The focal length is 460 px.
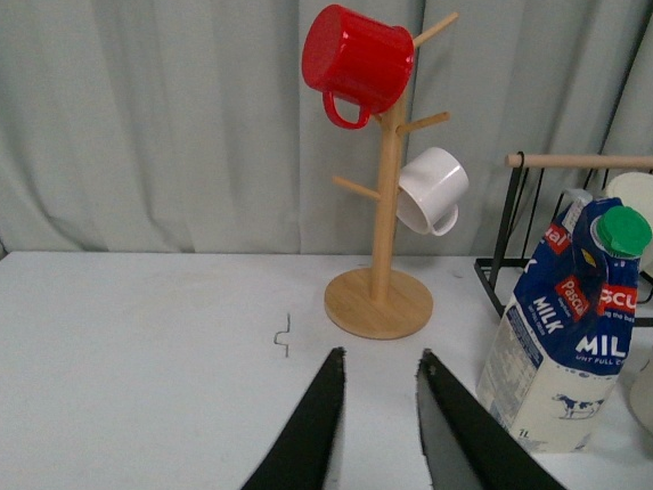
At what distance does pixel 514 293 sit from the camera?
0.36 m

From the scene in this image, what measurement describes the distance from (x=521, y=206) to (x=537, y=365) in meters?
0.29

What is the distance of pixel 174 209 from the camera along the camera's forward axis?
22.45 inches

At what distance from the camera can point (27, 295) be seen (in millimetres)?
537

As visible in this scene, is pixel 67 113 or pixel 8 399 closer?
pixel 8 399

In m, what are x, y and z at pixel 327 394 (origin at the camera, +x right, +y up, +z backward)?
(0.000, -0.027, -0.081)

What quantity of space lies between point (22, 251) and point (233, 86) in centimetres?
39.0

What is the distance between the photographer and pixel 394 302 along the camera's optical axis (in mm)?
511

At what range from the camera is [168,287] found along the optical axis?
1.822 ft

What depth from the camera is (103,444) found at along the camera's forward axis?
1.188 ft

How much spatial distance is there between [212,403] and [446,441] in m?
0.36

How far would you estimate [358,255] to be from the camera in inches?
24.57

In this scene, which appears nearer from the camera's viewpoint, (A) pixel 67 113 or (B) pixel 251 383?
(B) pixel 251 383

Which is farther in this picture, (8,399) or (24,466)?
(8,399)

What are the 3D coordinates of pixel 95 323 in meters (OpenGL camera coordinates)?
(-0.253, -0.086, -0.496)

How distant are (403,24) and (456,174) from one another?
15.7 cm

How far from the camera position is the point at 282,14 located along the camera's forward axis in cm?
44.7
